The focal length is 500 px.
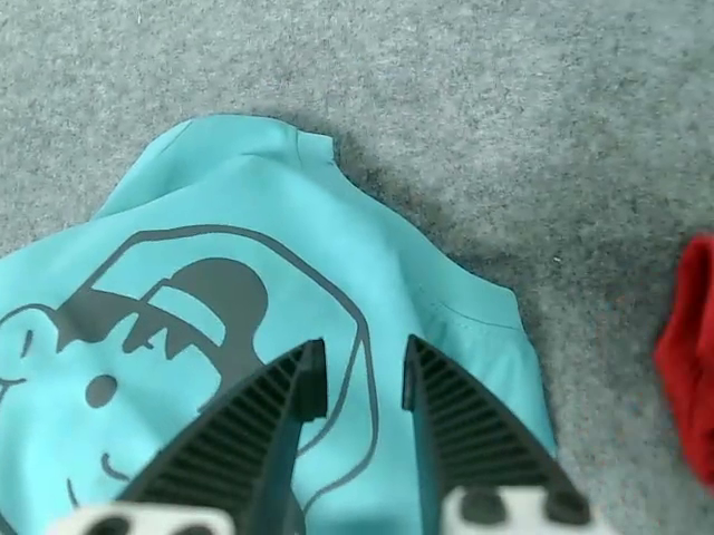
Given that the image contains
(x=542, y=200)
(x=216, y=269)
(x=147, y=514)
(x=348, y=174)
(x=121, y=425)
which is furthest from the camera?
(x=348, y=174)

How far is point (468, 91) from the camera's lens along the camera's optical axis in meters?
0.261

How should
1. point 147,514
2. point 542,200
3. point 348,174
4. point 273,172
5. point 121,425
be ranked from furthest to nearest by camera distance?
point 348,174 → point 542,200 → point 273,172 → point 121,425 → point 147,514

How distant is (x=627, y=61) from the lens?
0.244 meters

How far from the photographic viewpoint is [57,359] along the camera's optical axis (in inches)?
6.51

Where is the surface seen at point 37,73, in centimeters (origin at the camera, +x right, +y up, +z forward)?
(-21.4, 13.3, 33.9)

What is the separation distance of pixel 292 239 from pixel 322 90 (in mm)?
123

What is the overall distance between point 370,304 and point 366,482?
0.062 meters

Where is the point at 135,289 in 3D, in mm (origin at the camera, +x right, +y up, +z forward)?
(-77, -7, 177)

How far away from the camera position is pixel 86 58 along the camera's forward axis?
33.0 centimetres

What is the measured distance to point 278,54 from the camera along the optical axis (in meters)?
0.293

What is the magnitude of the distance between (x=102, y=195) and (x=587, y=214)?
275 mm

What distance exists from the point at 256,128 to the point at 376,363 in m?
0.130

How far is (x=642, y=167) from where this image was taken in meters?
0.235

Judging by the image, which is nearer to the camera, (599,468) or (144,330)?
(144,330)

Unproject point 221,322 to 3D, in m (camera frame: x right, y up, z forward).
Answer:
(-0.046, -0.018, 0.174)

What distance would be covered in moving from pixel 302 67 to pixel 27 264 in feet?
0.584

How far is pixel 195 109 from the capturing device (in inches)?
11.89

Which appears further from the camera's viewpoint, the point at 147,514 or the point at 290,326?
the point at 290,326

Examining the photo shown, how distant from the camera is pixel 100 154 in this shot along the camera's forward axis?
315 millimetres

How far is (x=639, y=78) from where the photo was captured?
24.1 cm

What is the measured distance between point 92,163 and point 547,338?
0.932 feet
